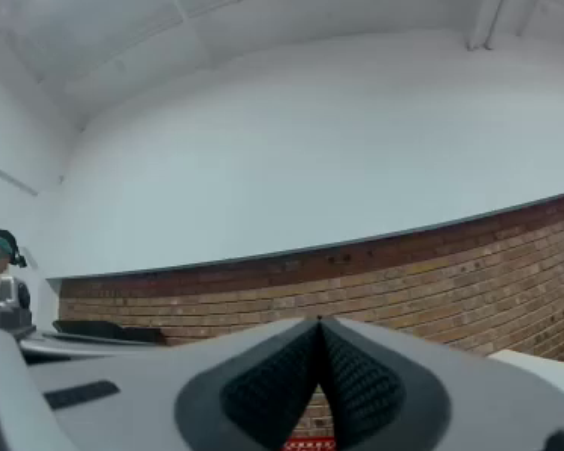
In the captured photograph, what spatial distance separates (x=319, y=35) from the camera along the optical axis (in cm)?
151.5

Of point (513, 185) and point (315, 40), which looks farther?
point (315, 40)

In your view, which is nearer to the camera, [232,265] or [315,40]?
[232,265]

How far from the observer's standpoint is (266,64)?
1.578 meters

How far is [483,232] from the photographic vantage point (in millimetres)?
922

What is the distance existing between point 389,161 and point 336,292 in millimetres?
715

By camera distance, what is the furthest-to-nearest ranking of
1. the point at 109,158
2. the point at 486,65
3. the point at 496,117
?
1. the point at 109,158
2. the point at 486,65
3. the point at 496,117

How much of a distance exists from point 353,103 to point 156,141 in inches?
56.59

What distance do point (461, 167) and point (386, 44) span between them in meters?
1.225

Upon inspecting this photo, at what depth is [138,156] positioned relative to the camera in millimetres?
1596

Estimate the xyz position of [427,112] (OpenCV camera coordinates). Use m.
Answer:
(0.843, -0.663, 1.079)

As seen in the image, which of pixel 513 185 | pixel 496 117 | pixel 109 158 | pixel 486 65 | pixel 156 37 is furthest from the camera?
pixel 109 158

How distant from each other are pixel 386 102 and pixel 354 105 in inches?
7.89

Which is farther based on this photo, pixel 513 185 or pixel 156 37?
pixel 156 37

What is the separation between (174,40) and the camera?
148.5 centimetres

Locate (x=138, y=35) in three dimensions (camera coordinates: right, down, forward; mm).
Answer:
(-1242, -1491, 1393)

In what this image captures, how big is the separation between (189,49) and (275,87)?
0.907 meters

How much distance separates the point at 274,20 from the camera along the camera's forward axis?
55.15 inches

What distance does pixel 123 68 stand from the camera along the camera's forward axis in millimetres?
1636

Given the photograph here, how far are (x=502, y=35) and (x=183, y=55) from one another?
9.855ft

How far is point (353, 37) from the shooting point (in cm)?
147.6

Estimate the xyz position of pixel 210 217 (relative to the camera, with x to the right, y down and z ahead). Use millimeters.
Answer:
(-382, -41, 1224)

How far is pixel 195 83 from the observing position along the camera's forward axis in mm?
1730
